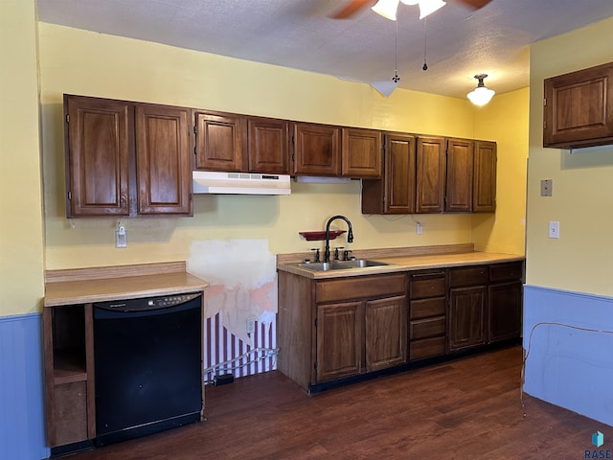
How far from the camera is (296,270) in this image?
134 inches

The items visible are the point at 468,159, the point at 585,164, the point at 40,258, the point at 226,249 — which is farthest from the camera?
the point at 468,159

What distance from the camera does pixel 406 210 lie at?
3.97m

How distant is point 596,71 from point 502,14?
652mm

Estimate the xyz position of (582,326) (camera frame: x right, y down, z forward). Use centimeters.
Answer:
(188, 66, 288)

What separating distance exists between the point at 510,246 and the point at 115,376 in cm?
390

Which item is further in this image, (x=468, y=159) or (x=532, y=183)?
(x=468, y=159)

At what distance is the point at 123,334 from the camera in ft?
8.19

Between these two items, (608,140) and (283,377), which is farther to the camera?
(283,377)

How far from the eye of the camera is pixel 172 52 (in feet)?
10.5

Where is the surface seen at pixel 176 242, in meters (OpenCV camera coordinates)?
(-1.01, 0.10, 3.28)

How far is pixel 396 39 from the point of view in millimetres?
3027

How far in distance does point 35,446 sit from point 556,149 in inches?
150

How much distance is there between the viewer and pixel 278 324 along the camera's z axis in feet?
12.1

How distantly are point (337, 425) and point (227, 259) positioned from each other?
5.02 ft

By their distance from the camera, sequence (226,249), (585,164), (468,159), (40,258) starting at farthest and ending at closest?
(468,159)
(226,249)
(585,164)
(40,258)

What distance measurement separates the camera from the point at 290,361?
3506 mm

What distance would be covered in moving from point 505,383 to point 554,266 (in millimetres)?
1033

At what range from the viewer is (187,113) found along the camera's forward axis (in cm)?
296

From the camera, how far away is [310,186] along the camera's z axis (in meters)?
3.83

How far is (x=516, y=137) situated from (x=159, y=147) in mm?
3526

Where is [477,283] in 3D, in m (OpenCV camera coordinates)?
(1.60, 0.50, 3.96)

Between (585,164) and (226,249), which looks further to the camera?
(226,249)
